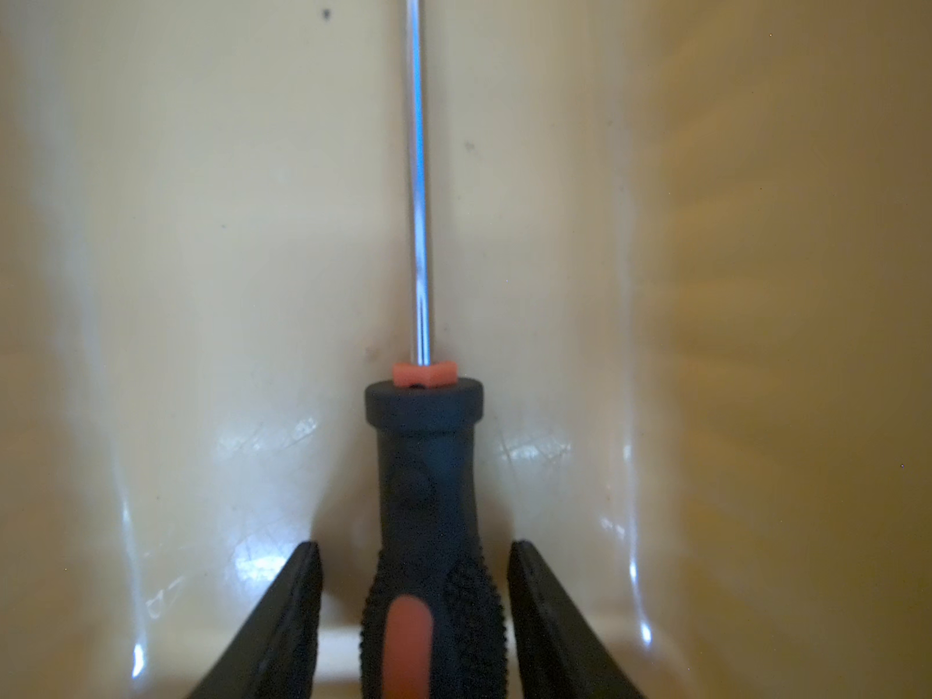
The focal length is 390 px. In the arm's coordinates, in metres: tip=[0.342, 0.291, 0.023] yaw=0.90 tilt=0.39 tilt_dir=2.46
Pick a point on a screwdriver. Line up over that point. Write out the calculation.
Screwdriver: pixel (434, 632)
Going straight down, the gripper lands at: (422, 564)
Error right in the image: about 0.002 m
Error up in the image: about -0.002 m
Image right, in the arm's axes = (cos(yaw), sin(yaw)) = (cos(0.90), sin(0.90)) = (0.622, 0.783)
Image up, in the arm's axes = (-sin(yaw), cos(yaw)) = (-0.783, 0.622)
Move = error right * image right + error up * image up = 0.002 * (0.622, 0.783) + (-0.002) * (-0.783, 0.622) = (0.003, 0.000) m
Goal = tip + move = (0.342, 0.291) + (0.003, 0.000) = (0.345, 0.291) m
Length of the move = sqrt(0.003^2 + 0.000^2) = 0.003 m
Lined up already (within 0.02 m)? 0.003 < 0.02, so yes
